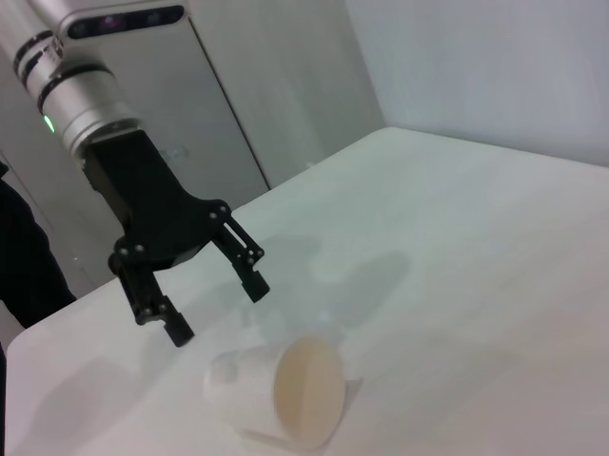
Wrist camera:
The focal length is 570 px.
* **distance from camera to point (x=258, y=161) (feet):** 6
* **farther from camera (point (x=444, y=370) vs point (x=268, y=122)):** point (x=268, y=122)
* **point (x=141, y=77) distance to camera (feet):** 5
